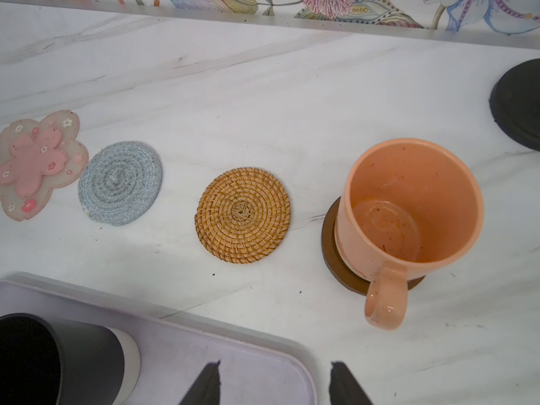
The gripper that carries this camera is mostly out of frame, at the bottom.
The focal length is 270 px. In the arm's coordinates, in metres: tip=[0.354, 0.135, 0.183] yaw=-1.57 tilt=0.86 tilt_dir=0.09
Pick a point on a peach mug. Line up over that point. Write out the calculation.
Peach mug: pixel (409, 207)
Spot straight below the gripper: (292, 362)
Error right in the image: about 0.113 m
Error up in the image: about 0.127 m
Image right, in the arm's axes = (cos(yaw), sin(yaw)) = (cos(-1.57), sin(-1.57)) = (0.001, -1.000)
Image up, in the arm's axes = (-sin(yaw), cos(yaw)) = (1.000, 0.001)
Move = error right * image right + error up * image up = 0.113 * (0.001, -1.000) + 0.127 * (1.000, 0.001) = (0.127, -0.113) m
Target = tip + move = (0.354, 0.135) + (0.127, -0.113) = (0.481, 0.022) m
Length of the move = sqrt(0.127^2 + (-0.113)^2) = 0.170 m
Lined up already (within 0.02 m)? 0.170 >= 0.02, so no
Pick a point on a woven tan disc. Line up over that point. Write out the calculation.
Woven tan disc: pixel (243, 216)
Spot straight below the gripper: (292, 362)
Error right in the image: about -0.053 m
Error up in the image: about 0.137 m
Image right, in the arm's axes = (cos(yaw), sin(yaw)) = (cos(-1.57), sin(-1.57)) = (0.001, -1.000)
Image up, in the arm's axes = (-sin(yaw), cos(yaw)) = (1.000, 0.001)
Move = error right * image right + error up * image up = -0.053 * (0.001, -1.000) + 0.137 * (1.000, 0.001) = (0.137, 0.053) m
Target = tip + move = (0.354, 0.135) + (0.137, 0.053) = (0.491, 0.188) m
Length of the move = sqrt(0.137^2 + 0.053^2) = 0.147 m
Lined up already (within 0.02 m)? 0.147 >= 0.02, so no
